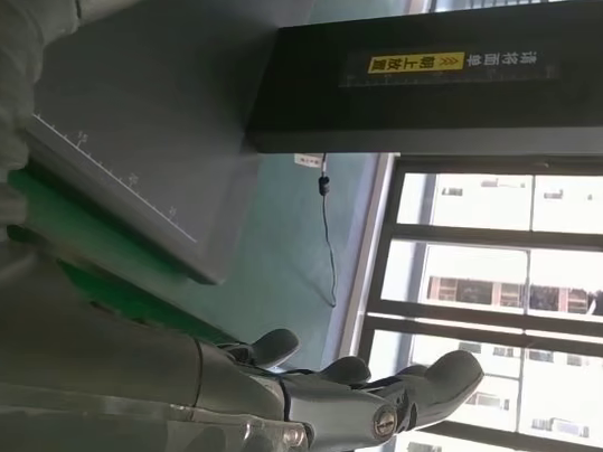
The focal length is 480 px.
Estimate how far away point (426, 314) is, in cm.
309.6
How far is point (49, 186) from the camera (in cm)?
30.8
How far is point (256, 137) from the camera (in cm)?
49.8
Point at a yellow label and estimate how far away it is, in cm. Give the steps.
Pixel: (420, 62)
Edges: (369, 65), (463, 60)
Size in the image = √((463 - 369)² + (65 - 60)²) = 94 px
Physical size ≈ 9.1 cm
Depth = focal length × physical size / size in the image = 480 × 9.1 / 94 = 46.5 cm
